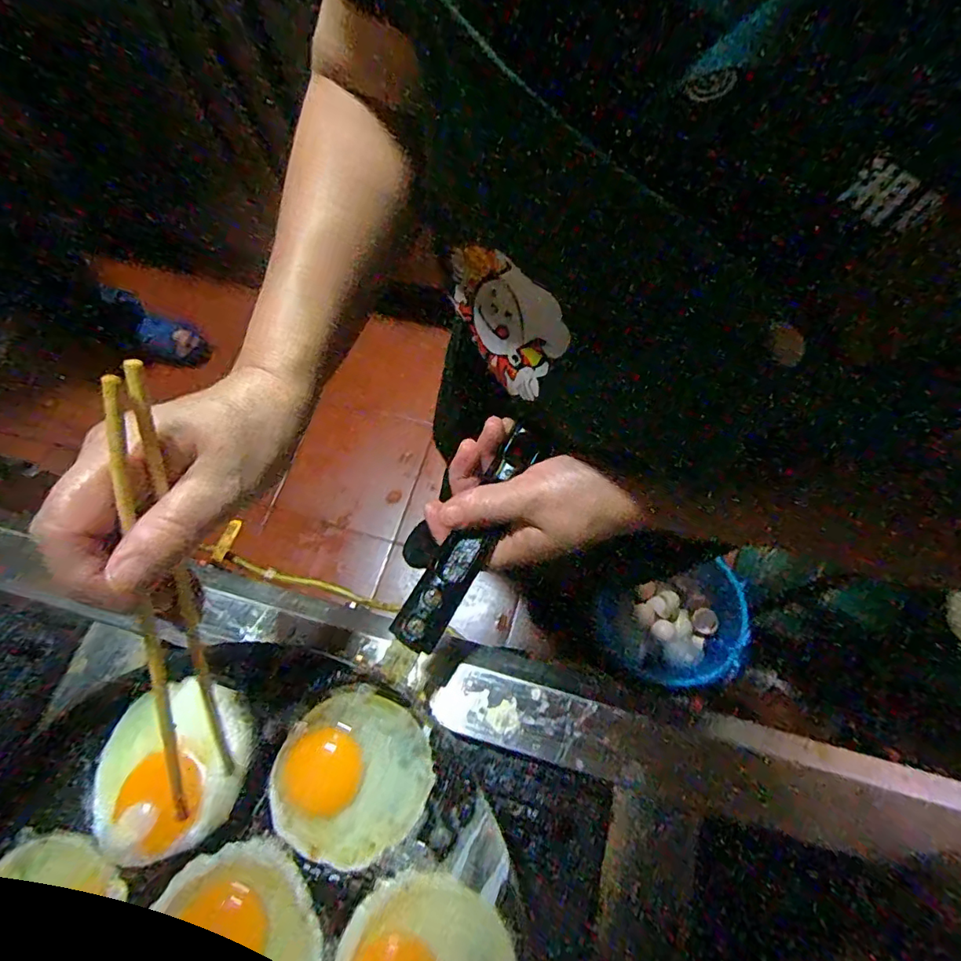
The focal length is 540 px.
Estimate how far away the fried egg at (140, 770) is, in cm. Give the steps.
Endpoints: (170, 683), (170, 857)
Actual span ≈ 9.5 cm
Span in pixels = 857 - 683 = 174 px
Distance from the camera = focal length * actual span / span in pixels = 540 * 9.5 / 174 = 29.5 cm
